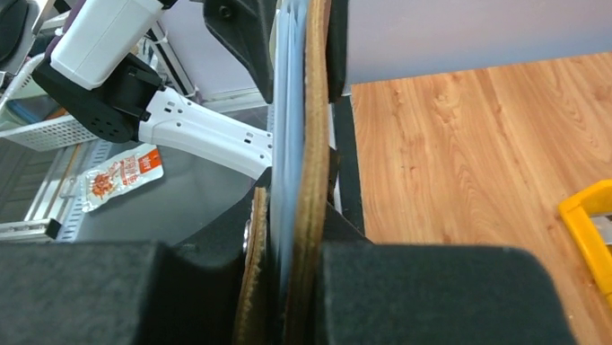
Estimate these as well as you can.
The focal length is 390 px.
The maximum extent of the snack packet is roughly 0.169 metres.
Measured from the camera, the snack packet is 0.727 metres away.
